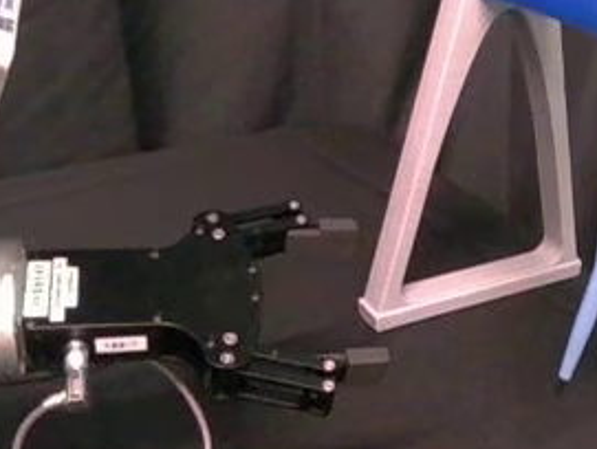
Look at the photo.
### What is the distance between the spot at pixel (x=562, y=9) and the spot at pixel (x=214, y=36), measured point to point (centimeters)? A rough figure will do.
44 cm.

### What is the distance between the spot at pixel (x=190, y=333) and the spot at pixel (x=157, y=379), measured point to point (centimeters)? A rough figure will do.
15 cm.

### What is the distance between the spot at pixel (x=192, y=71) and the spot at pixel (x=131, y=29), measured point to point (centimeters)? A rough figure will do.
7 cm.

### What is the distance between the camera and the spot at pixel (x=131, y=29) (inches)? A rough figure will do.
30 in.

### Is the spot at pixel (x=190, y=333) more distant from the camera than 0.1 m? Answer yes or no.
Yes.

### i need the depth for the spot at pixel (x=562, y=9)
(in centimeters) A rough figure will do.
41 cm.

